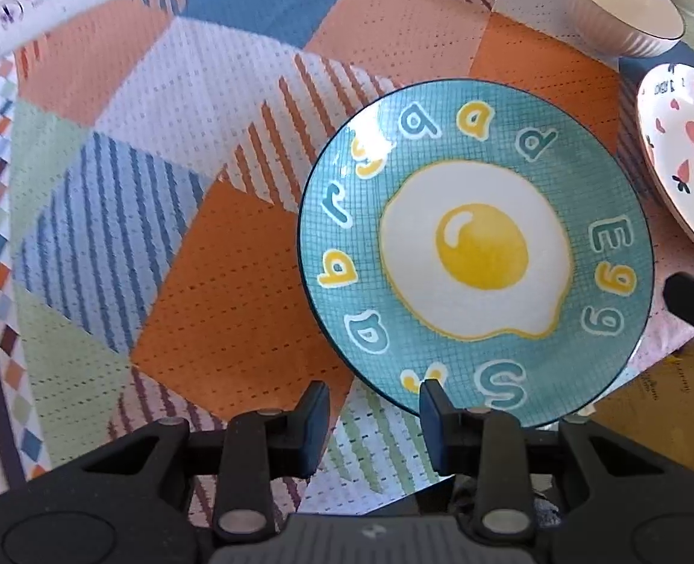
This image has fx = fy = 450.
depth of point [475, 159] It's 26.0 centimeters away.
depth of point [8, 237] It's 26.3 centimeters away.
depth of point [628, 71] It's 31.0 centimeters away.
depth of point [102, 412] It's 23.4 centimeters away.
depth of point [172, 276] It's 25.7 centimeters away.
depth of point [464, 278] It's 23.9 centimeters away.
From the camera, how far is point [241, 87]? Somewhere near 29.5 centimeters.
